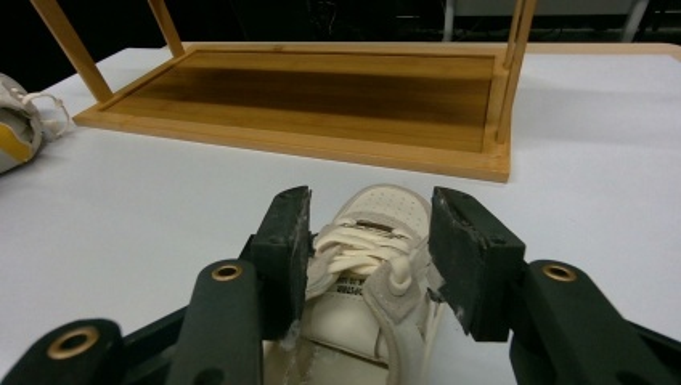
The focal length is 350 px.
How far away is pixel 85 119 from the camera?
1.285 ft

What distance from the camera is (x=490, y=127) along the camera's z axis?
0.284 m

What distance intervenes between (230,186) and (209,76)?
0.767 ft

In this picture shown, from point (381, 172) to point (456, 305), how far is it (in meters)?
0.194

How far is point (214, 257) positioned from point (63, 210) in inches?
6.26

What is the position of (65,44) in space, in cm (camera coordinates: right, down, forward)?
(-29.1, -15.9, 36.7)

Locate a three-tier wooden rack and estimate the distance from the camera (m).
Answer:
[322,89], 0.382 m

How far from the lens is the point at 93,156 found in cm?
34.6

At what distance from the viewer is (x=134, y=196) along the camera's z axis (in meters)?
0.290

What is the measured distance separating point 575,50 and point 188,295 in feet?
1.498

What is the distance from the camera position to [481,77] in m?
0.355

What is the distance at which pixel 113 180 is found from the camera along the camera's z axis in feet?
1.020

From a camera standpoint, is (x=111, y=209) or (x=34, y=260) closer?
(x=34, y=260)

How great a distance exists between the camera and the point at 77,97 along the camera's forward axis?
0.464 meters

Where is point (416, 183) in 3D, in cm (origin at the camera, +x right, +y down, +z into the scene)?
(5.8, -0.7, 26.0)

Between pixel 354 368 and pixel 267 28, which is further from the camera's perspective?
pixel 267 28

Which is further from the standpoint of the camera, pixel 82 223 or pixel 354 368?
pixel 82 223

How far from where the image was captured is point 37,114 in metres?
0.361
